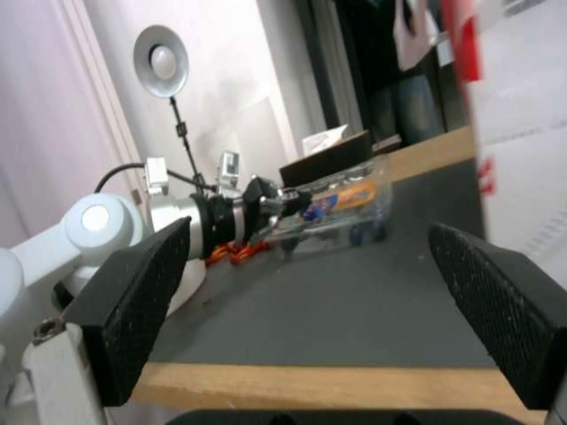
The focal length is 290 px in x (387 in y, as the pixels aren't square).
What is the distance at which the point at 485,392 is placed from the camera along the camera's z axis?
0.580 feet

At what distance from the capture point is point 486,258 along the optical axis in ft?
0.29

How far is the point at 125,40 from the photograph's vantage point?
107.7cm

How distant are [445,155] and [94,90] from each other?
108.6 centimetres

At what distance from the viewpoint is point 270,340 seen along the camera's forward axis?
30.3 cm

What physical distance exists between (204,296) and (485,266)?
0.44m

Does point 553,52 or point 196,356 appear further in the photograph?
point 196,356

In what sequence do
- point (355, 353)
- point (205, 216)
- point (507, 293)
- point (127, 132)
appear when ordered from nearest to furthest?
point (507, 293) → point (355, 353) → point (205, 216) → point (127, 132)

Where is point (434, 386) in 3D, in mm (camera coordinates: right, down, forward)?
(101, 86, 192)

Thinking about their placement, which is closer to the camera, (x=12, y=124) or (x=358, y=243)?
(x=358, y=243)

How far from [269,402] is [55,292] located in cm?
25.5

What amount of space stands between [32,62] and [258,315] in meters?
1.15

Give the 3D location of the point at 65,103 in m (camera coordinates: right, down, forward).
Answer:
(-0.759, -0.299, 0.975)

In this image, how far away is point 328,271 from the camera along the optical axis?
1.233 ft

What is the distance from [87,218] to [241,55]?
0.72 metres

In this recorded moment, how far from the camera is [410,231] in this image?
0.38m

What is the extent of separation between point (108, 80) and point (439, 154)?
1.09 m

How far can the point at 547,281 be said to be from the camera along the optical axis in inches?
3.09

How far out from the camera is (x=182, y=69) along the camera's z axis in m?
0.75

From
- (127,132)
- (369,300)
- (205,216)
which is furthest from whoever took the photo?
(127,132)

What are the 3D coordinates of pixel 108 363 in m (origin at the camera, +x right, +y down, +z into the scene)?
(-0.041, 0.025, 0.066)

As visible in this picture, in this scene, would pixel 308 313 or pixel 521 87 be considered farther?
pixel 308 313

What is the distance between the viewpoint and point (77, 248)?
31.8cm
